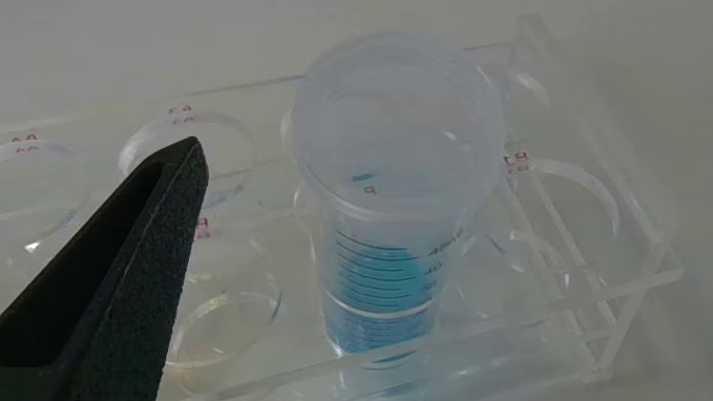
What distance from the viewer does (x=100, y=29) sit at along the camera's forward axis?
1.025ft

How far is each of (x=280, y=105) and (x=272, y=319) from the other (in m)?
0.098

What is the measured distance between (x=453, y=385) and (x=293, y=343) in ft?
0.162

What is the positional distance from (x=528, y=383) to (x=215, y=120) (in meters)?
0.155

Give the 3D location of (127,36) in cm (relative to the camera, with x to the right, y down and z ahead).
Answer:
(-10.0, -7.3, 30.9)

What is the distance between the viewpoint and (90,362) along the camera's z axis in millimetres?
78

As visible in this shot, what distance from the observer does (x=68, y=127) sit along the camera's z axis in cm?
27.5

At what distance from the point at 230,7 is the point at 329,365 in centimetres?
18.8

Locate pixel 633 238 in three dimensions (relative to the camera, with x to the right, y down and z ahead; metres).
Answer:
(0.097, 0.013, 0.228)

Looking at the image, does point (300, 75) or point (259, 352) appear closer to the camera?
point (259, 352)

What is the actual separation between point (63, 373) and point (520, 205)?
18.8 centimetres

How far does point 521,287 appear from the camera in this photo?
218 mm

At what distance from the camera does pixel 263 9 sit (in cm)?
31.8

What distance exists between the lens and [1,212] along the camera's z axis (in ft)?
0.819

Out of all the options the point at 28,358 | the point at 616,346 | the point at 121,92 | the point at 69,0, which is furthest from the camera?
the point at 69,0

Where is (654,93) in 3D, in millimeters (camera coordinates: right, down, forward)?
(126, -45, 274)

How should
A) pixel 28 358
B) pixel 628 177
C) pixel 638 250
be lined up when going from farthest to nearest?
pixel 628 177 > pixel 638 250 > pixel 28 358

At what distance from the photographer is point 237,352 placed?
0.207 meters

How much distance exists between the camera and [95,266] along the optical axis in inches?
3.59

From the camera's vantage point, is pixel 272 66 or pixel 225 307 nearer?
pixel 225 307

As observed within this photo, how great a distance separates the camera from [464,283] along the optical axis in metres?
0.219
